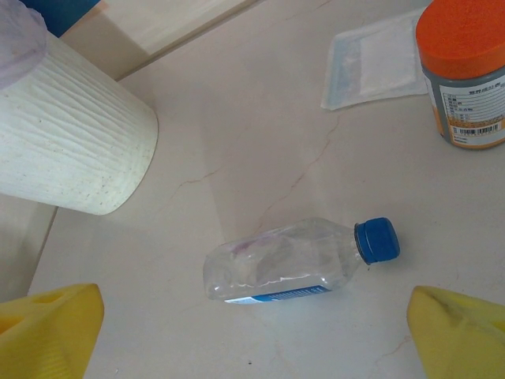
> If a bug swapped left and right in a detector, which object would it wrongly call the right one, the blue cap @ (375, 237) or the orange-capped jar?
the blue cap
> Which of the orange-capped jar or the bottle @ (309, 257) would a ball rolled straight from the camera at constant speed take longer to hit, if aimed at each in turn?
the bottle
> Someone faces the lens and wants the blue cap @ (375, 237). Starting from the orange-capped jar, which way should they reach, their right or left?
right
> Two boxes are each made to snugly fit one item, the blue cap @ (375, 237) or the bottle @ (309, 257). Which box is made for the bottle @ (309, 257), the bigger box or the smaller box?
the bigger box
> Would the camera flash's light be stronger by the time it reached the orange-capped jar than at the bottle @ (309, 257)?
yes
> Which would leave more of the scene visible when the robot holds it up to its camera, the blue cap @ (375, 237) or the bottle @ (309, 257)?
the blue cap
